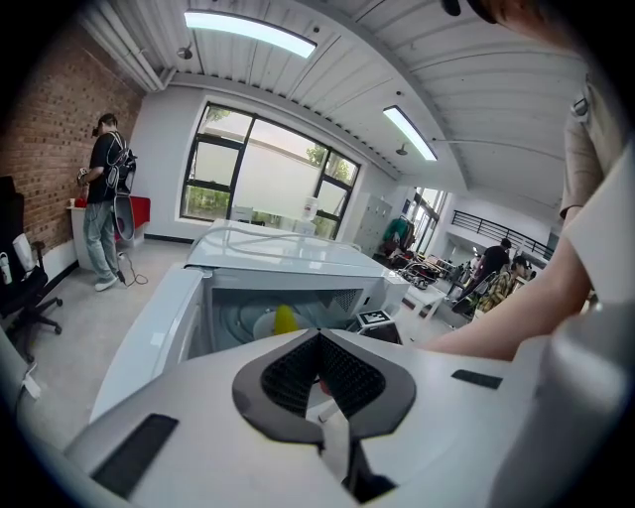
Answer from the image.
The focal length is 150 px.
Seen from the camera, the corn @ (285, 319) lies at a depth of 1.1 feet.
By my estimate, the spot at pixel (200, 262) is 0.5 feet from the camera.
The spot at pixel (359, 236) sits 11.2 feet from the camera.
From where the picture was taken, the spot at pixel (223, 241) is about 0.7 feet away.
